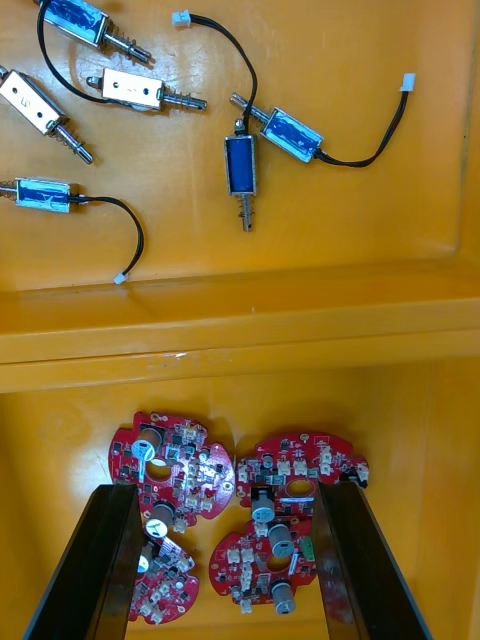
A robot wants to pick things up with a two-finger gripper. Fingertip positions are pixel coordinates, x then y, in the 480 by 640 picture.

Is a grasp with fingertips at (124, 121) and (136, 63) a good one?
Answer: Yes

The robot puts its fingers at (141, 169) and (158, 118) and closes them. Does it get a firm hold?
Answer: No

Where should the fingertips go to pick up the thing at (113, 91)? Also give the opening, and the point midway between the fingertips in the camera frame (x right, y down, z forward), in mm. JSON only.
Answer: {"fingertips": [[79, 95], [219, 97]], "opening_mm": 74, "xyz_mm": [-43, -113, 206]}

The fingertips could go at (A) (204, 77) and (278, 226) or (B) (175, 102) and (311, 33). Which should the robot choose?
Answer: A

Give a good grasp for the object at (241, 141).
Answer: [[212, 191], [343, 134]]

